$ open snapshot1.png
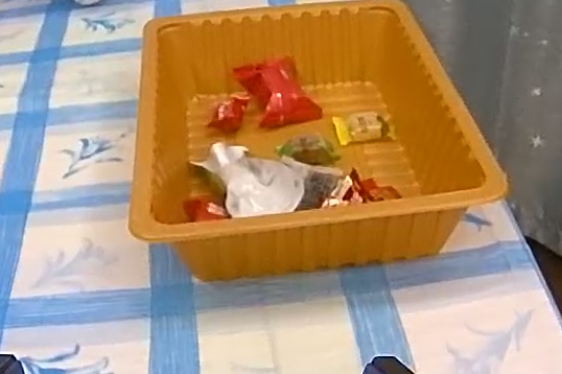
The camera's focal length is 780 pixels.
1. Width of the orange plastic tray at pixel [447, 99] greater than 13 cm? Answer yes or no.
yes
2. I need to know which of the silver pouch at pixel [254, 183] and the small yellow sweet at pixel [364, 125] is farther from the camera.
the small yellow sweet
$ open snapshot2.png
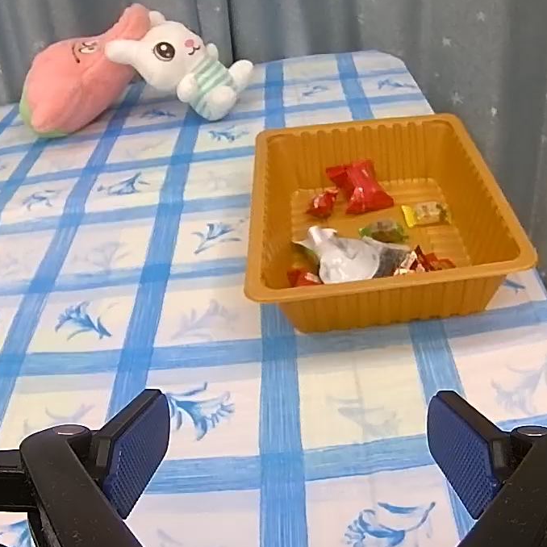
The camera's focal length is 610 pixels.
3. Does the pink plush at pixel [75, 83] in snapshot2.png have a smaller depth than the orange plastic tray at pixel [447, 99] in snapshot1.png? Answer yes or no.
no
